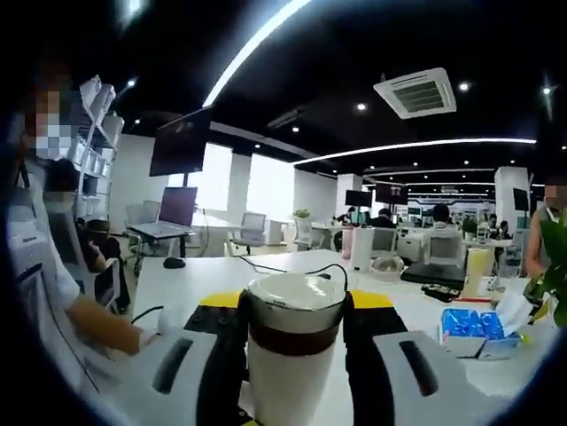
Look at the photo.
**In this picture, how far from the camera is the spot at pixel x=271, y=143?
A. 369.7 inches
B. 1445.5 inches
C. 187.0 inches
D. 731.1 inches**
C. 187.0 inches

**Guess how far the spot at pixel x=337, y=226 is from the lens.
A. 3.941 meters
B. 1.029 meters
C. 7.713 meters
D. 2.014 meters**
A. 3.941 meters

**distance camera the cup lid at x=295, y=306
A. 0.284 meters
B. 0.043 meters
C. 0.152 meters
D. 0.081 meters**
D. 0.081 meters

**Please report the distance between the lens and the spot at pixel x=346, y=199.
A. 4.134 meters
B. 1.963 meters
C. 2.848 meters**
A. 4.134 meters

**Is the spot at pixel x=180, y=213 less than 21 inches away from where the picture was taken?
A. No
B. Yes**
A. No

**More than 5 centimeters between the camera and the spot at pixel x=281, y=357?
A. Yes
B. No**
A. Yes

